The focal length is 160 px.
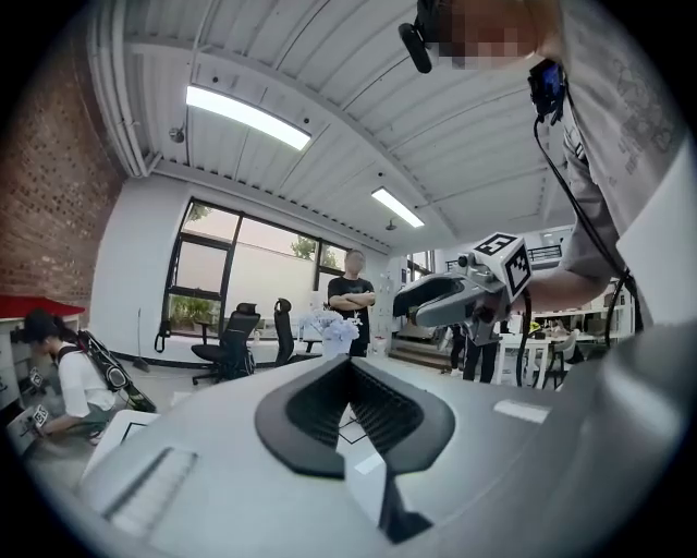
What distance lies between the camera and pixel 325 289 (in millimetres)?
3678

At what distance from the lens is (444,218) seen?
2.85 meters

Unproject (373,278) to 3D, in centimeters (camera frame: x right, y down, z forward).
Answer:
(59.0, 9.8, 364.5)

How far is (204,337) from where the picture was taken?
1.61 m

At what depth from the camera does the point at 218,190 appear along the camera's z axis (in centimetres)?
212.1

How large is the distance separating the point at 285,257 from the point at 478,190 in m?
3.63

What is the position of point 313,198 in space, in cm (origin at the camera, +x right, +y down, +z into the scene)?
(-60.2, -134.9, 275.5)

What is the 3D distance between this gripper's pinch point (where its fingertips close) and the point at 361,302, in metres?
1.27

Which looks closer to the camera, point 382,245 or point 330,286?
point 330,286

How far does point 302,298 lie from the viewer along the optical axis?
3297 mm

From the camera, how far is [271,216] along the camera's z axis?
280.3 centimetres

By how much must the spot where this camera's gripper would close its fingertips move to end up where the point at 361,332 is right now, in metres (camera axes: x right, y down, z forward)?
(0.117, 0.463, 1.273)

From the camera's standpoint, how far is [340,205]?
2927 mm

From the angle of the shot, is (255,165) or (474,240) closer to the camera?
(255,165)

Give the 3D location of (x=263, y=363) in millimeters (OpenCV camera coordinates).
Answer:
(-1349, 1445, 2286)

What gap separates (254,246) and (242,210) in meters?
0.70

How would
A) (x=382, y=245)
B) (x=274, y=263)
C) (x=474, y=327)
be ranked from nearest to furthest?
1. (x=474, y=327)
2. (x=274, y=263)
3. (x=382, y=245)

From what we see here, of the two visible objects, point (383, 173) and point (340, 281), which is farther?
point (383, 173)

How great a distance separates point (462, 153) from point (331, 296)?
7.451 feet

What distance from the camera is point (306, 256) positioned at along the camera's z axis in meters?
3.47

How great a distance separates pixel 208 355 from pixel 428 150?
343.8cm

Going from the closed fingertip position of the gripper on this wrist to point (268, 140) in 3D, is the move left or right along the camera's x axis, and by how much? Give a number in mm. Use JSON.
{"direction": "left", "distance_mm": 947}

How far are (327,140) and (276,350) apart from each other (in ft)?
10.24

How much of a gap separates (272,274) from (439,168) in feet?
10.53

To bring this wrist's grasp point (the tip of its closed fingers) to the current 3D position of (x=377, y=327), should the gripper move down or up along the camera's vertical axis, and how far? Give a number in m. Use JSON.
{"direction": "down", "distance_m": 1.155}

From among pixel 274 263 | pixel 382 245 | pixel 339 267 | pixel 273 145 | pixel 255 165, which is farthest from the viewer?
pixel 382 245

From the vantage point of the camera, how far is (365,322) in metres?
1.43
